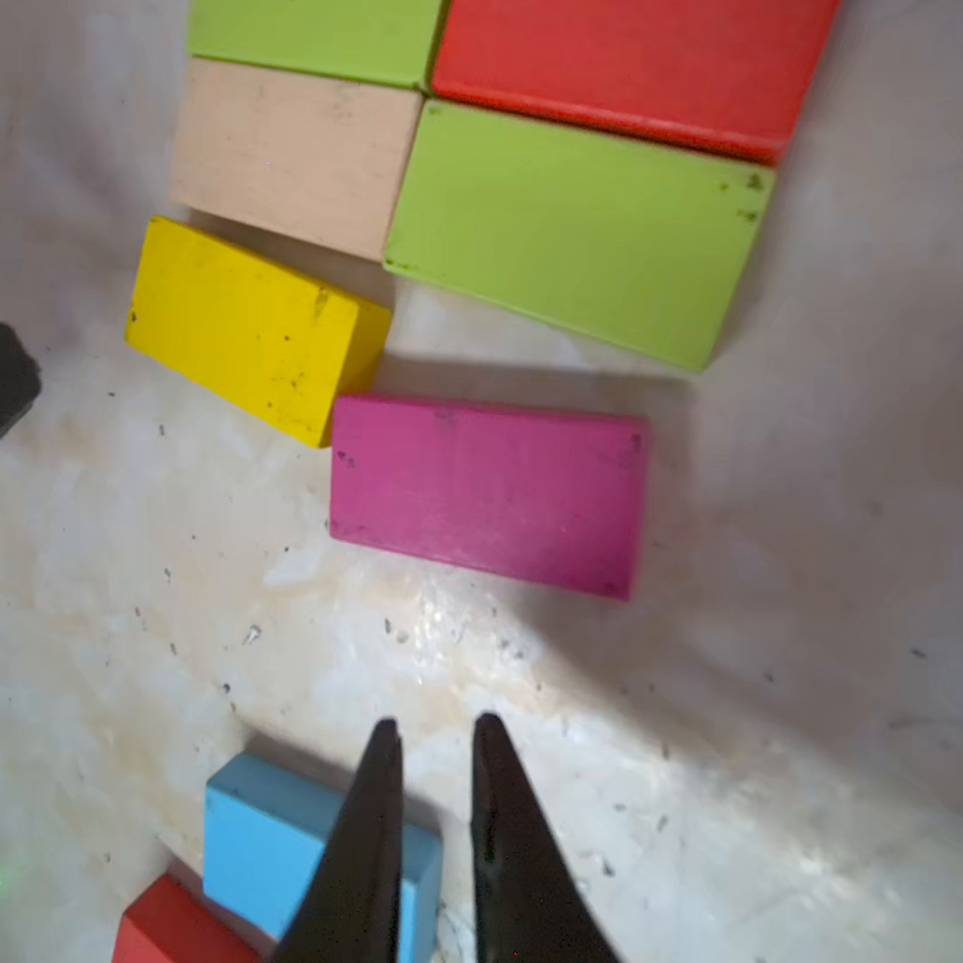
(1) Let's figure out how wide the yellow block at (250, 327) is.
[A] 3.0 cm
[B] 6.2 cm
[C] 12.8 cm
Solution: [A] 3.0 cm
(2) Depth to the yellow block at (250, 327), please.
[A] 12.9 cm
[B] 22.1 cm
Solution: [A] 12.9 cm
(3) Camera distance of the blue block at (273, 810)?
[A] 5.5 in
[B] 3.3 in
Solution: [A] 5.5 in
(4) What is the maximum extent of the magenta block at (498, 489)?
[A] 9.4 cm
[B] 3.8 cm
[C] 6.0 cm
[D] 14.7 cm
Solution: [C] 6.0 cm
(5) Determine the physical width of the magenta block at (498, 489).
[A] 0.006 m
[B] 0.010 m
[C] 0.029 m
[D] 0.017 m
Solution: [C] 0.029 m
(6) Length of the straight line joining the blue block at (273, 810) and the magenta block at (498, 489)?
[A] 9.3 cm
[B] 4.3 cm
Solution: [A] 9.3 cm
